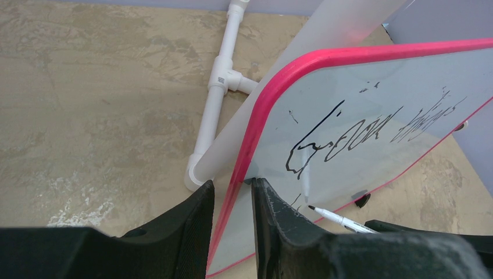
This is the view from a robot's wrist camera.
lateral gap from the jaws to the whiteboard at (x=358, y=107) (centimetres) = right: 7.2
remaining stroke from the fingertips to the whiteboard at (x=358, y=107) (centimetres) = 3.2
